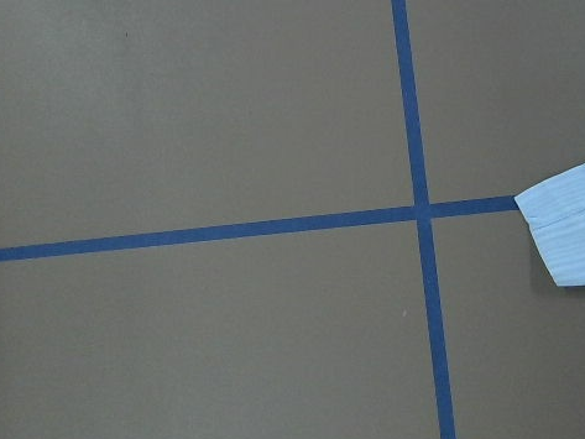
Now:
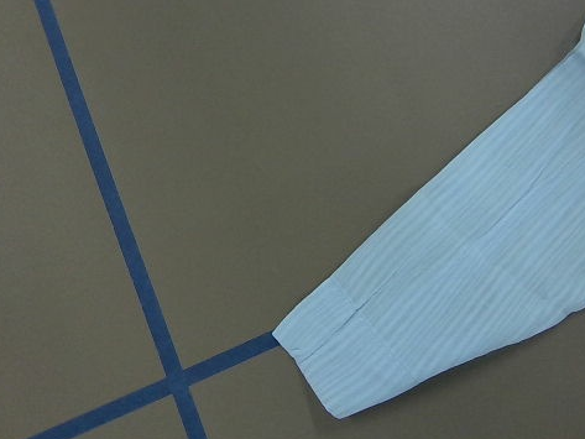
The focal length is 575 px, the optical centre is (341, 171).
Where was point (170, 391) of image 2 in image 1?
[414, 217]
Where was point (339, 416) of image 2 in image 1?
[559, 283]
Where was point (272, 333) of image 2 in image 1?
[514, 197]
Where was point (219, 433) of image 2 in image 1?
[447, 264]
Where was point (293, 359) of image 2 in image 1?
[528, 224]
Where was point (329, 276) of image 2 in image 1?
[581, 163]
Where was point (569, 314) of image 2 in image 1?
out of view
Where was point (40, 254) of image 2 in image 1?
[336, 76]
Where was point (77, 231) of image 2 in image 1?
[369, 65]
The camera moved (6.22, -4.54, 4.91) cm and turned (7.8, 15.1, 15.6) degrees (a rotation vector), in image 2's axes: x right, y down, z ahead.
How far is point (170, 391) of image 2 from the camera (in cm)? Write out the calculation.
Same point in image 1: (414, 217)
Lens distortion: small
Corrected for the turn = (414, 217) rotated by (-7.8, -15.1, -15.6) degrees = (284, 295)
Parallax in x = 284 - 170 = 114 px
Pixels from centre = 284 - 341 = -57 px
Depth = (focal length * move right - pixels from centre * move ahead) / parallax = (575 * 6.22 - (-57) * 4.91) / 114 = (3576.5 - (-279.87)) / 114 = 3856.37 / 114 = 33.8 cm
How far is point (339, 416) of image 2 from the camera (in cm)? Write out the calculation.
Same point in image 1: (559, 283)
Lens distortion: small
Corrected for the turn = (559, 283) rotated by (-7.8, -15.1, -15.6) degrees = (434, 315)
Parallax in y = 315 - 416 = -101 px
Pixels from centre = 315 - 171 = 144 px
Depth = (focal length * move down - pixels from centre * move ahead) / parallax = (575 * (-4.54) - 144 * 4.91) / (-101) = (-2610.5 - 707.04) / (-101) = -3317.54 / (-101) = 32.8 cm
